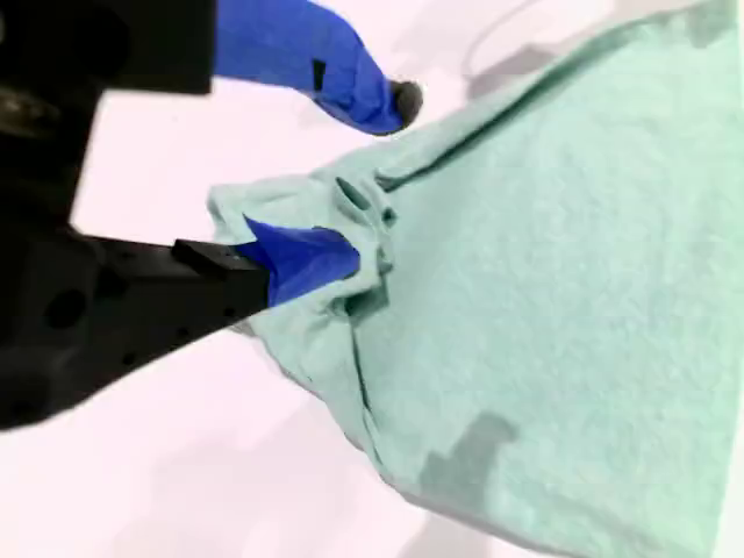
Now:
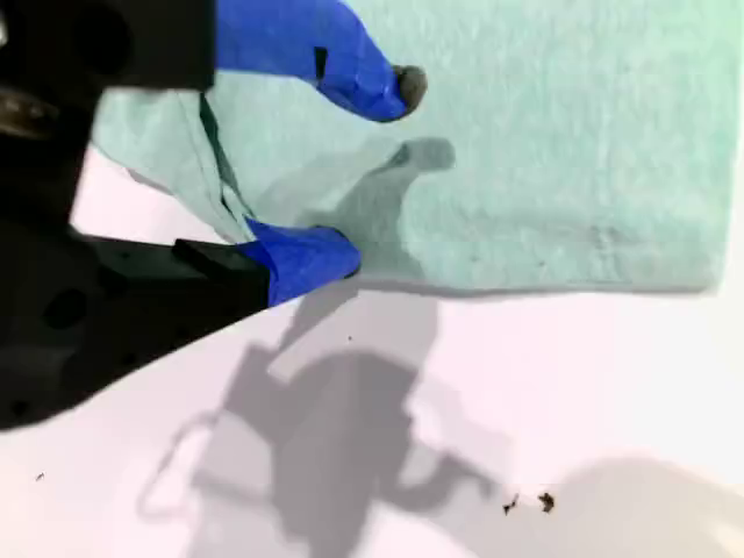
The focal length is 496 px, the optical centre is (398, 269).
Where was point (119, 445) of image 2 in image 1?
[304, 532]
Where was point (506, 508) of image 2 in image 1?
out of view
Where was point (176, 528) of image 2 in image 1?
out of view
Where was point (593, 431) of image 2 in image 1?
out of view
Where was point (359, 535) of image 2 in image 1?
out of view
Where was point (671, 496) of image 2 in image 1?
out of view
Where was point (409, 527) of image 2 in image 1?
out of view
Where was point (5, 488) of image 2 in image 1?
out of view
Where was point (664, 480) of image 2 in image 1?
out of view
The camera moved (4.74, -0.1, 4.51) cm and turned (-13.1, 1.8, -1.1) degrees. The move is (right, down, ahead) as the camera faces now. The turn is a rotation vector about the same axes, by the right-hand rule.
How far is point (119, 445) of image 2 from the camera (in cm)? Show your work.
Match in image 1: (304, 532)
Lens distortion: too large to triangulate
Depth ≈ 16.7 cm
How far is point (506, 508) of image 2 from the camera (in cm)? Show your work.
Match in image 1: out of view, so can't triangulate
Depth ≈ 10.9 cm
